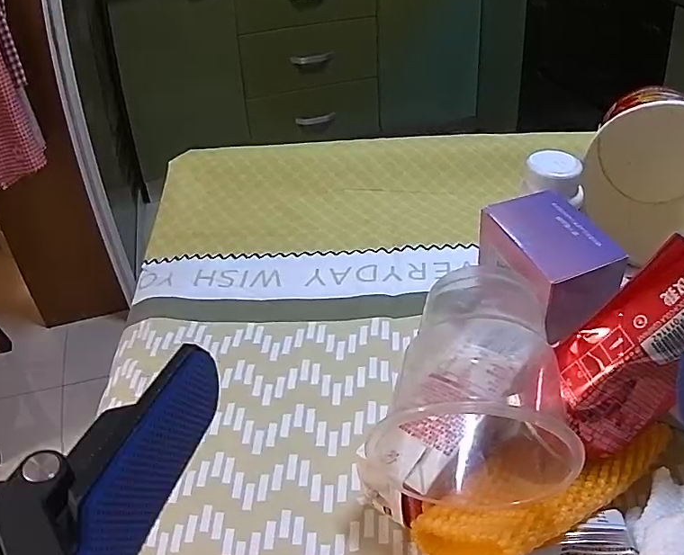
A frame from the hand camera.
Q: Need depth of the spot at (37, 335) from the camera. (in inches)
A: 55.3 inches from the camera.
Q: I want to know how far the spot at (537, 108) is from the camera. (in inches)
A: 63.4 inches or so.
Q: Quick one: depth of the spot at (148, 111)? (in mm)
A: It's about 1670 millimeters away.
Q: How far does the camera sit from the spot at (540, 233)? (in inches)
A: I'd say 11.6 inches.
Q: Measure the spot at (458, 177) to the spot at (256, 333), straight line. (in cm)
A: Straight line: 22.6 centimeters.
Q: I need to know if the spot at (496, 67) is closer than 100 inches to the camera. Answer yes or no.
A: yes
